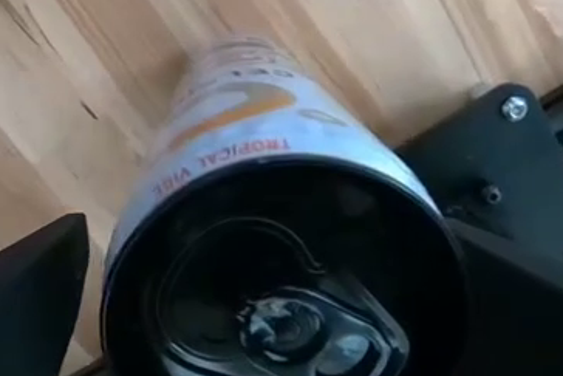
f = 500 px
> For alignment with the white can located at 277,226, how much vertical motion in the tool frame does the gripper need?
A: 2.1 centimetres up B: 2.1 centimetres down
A
